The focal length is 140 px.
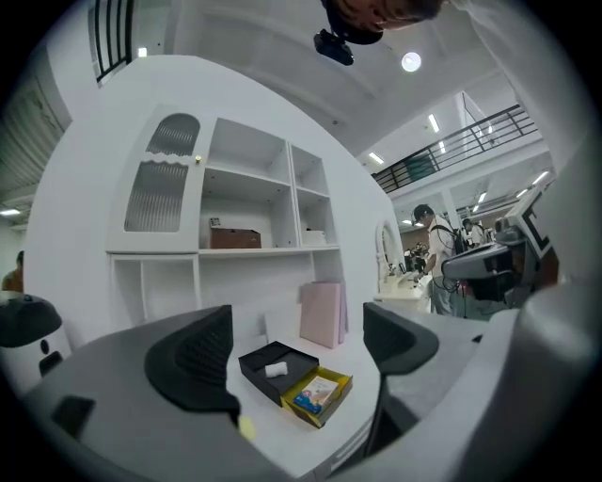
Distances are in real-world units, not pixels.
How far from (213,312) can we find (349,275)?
119.0 centimetres

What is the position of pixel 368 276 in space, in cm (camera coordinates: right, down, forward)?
(67.3, 36.0, 129.8)

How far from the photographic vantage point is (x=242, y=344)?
59.6 cm

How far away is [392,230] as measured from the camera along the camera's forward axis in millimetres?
1760

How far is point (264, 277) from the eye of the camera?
2.484ft

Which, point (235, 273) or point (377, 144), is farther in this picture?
point (377, 144)

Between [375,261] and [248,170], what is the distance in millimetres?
1470

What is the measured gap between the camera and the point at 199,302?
0.355 meters

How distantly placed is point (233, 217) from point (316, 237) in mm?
459

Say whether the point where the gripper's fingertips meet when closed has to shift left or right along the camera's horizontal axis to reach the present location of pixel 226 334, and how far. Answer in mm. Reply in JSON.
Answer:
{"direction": "left", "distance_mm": 51}

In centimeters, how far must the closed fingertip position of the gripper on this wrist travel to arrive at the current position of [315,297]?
71.1

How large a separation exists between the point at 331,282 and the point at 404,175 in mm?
4592

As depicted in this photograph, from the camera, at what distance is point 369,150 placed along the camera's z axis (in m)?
4.076

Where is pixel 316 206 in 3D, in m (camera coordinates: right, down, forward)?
(0.110, -0.222, 0.928)

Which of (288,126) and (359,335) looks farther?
(288,126)

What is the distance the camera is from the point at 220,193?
624mm

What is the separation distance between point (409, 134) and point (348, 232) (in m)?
4.710

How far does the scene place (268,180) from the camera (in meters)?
0.598

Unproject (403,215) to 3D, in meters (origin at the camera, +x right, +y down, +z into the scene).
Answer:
(3.578, -0.854, 4.216)

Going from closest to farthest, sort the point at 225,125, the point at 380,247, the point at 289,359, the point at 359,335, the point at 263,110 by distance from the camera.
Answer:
the point at 289,359 < the point at 225,125 < the point at 359,335 < the point at 263,110 < the point at 380,247

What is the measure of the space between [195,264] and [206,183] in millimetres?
361

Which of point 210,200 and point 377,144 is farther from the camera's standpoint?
point 377,144

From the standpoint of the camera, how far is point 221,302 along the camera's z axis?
0.597m

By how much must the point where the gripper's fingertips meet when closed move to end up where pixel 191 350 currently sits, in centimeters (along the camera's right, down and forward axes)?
(-5.4, -0.6, -6.8)

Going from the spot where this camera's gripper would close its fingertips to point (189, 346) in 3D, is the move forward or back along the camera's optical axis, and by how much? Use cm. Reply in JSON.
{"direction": "back", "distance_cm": 6.8}

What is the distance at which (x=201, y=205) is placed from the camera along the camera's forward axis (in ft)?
1.990

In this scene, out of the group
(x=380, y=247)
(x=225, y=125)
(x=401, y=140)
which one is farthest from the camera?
(x=401, y=140)
